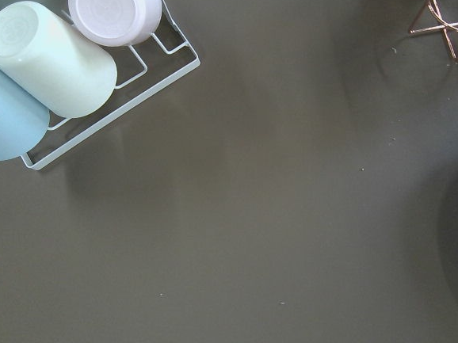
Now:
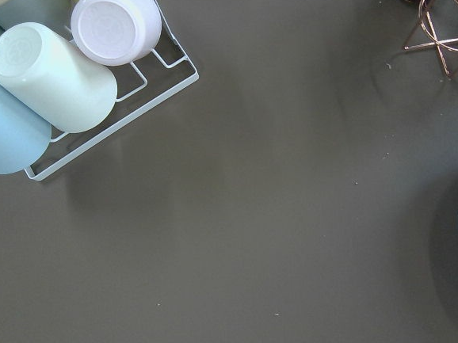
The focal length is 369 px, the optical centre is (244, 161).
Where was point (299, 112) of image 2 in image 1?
[303, 97]
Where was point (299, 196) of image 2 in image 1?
[304, 183]
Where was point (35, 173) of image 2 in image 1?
[33, 161]
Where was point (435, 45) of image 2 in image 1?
[441, 28]
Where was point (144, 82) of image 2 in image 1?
[144, 69]
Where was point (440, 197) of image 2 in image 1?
[448, 183]
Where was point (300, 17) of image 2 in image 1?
[303, 2]
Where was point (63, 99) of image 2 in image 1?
[61, 81]
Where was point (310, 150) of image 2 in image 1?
[314, 137]
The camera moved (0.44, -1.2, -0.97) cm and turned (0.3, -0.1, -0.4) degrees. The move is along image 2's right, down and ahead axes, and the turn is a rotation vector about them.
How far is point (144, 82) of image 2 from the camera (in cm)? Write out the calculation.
Same point in image 1: (144, 69)
Lens distortion: small
Without the rotation = (144, 69) rotated by (-0.3, 0.1, 0.4) degrees = (145, 70)
Parallax in y = 70 - 82 = -12 px
Pixels from centre = 70 - 161 = -91 px
Depth = (focal length · move down - pixels from centre · move ahead) / parallax = (369 · (-1.2) - (-91) · (-0.97)) / (-12) = (-442.8 - 88.27) / (-12) = -531.07 / (-12) = 44.3 cm
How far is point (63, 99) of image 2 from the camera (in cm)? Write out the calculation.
Same point in image 1: (61, 81)
Lens distortion: small
Without the rotation = (61, 81) rotated by (-0.3, 0.1, 0.4) degrees = (63, 82)
Parallax in y = 82 - 99 = -17 px
Pixels from centre = 82 - 161 = -79 px
Depth = (focal length · move down - pixels from centre · move ahead) / parallax = (369 · (-1.2) - (-79) · (-0.97)) / (-17) = (-442.8 - 76.63) / (-17) = -519.43 / (-17) = 30.6 cm
